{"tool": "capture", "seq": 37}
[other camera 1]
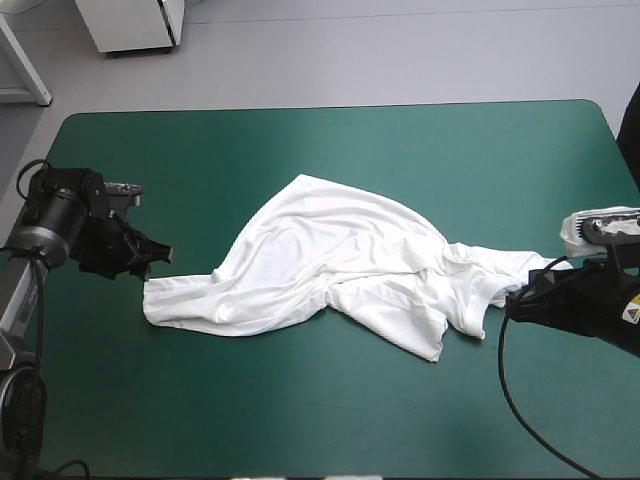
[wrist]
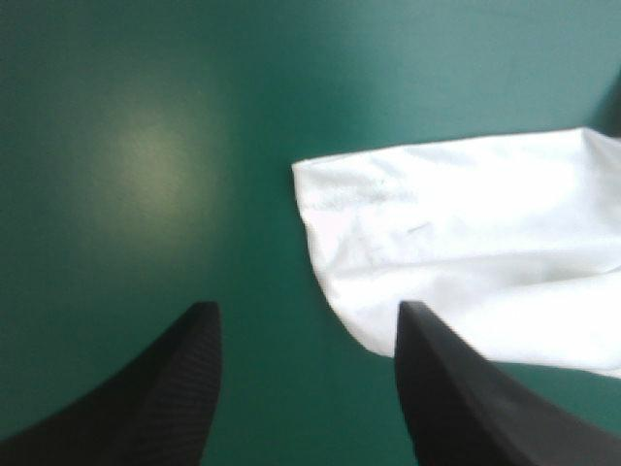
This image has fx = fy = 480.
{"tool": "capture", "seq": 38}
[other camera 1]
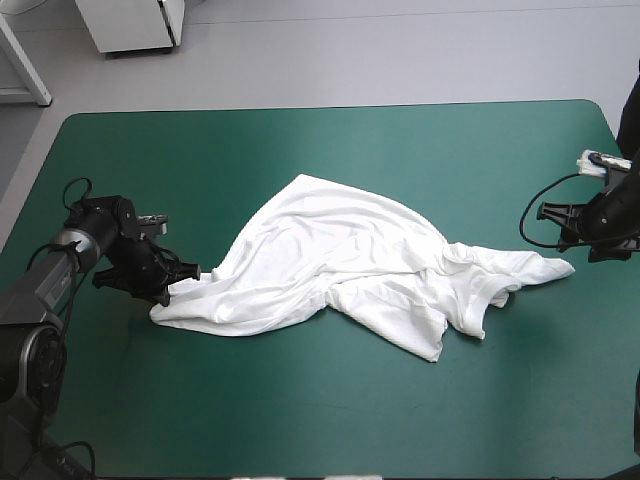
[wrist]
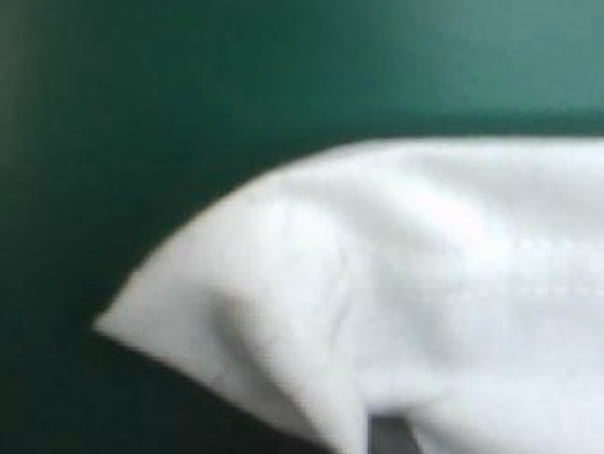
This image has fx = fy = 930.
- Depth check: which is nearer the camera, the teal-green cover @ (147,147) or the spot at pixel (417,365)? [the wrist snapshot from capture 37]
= spot at pixel (417,365)
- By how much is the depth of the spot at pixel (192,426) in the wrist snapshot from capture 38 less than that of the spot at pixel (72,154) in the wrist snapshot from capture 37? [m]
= 0.087
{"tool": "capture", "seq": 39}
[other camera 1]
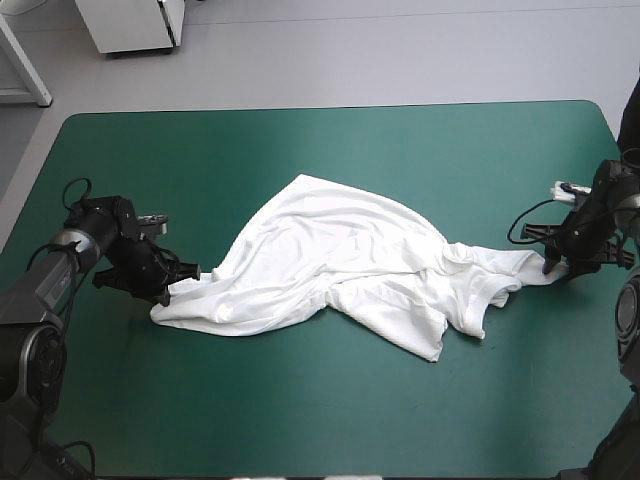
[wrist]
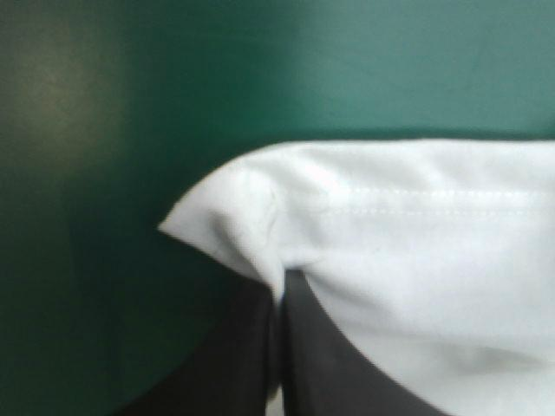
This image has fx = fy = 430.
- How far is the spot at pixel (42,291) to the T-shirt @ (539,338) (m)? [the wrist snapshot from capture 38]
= 0.060
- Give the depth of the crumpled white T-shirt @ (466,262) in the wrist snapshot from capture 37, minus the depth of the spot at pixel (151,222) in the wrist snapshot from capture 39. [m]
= 0.088
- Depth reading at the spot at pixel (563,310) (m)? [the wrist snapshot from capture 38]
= 0.113
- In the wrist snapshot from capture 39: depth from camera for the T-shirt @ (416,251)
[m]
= 0.117
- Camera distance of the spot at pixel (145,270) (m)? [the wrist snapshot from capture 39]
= 0.114
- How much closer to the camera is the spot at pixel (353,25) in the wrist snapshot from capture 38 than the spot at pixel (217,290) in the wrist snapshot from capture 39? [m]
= 0.021
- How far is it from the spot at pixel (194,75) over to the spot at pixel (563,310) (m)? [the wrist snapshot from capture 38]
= 0.053
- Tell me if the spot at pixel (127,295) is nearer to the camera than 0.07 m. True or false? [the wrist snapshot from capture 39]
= False
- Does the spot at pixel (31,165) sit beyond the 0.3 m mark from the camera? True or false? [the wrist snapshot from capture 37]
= False
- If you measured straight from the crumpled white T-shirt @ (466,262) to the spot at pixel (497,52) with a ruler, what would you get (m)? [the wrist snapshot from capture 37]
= 0.082
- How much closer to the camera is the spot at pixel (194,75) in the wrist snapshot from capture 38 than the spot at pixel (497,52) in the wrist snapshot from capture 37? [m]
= 0.083
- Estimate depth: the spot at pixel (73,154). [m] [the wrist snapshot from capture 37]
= 0.204
